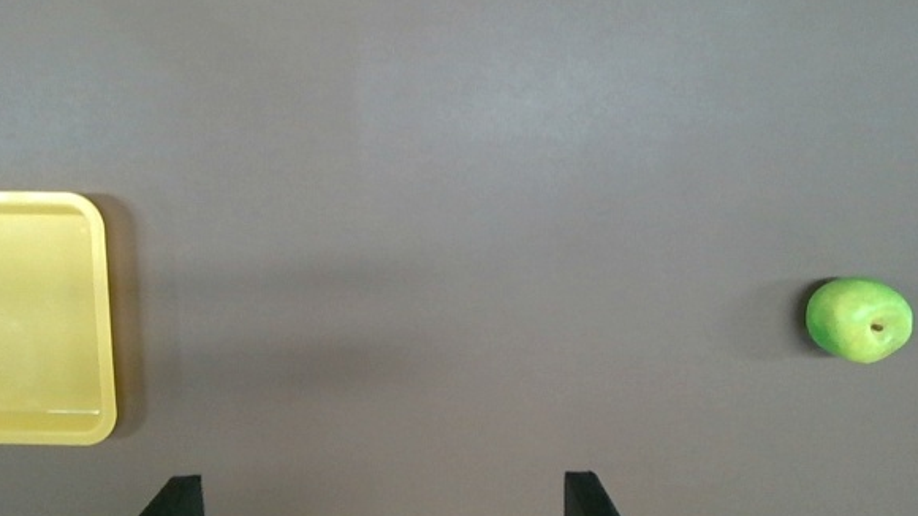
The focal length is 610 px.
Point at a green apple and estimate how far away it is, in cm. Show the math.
Pixel: (858, 318)
Opposite edges: (844, 356), (874, 281)
Apparent size = sqrt((874 - 844)**2 + (356 - 281)**2) = 81 px
True size ~ 7.6 cm
Distance = focal length * true size / apparent size = 610 * 7.6 / 81 = 57.2 cm
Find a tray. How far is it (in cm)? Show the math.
Pixel: (15, 369)
Opposite edges: (15, 192), (15, 442)
Apparent size = 442 - 192 = 250 px
True size ~ 26.6 cm
Distance = focal length * true size / apparent size = 610 * 26.6 / 250 = 64.9 cm
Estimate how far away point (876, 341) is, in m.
0.562
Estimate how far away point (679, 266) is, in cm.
62.3
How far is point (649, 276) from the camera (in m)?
0.625
